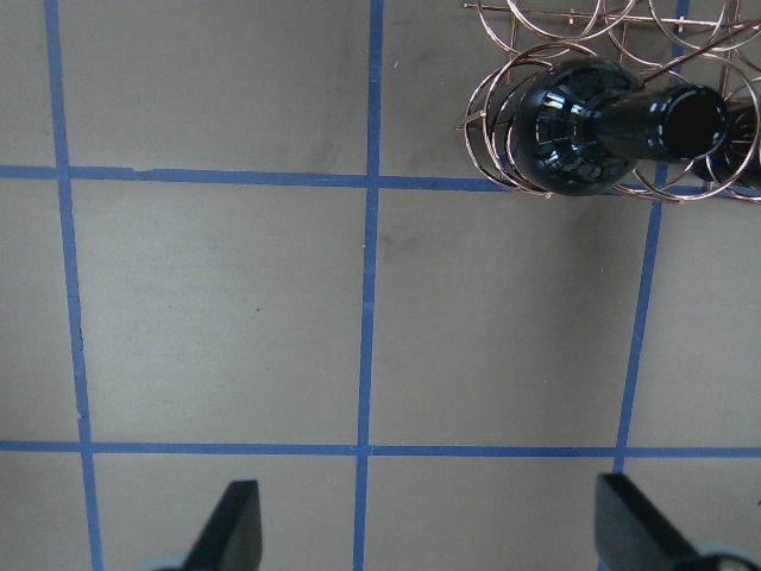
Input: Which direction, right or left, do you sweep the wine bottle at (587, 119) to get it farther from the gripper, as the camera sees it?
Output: right
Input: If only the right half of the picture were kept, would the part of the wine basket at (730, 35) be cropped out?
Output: no
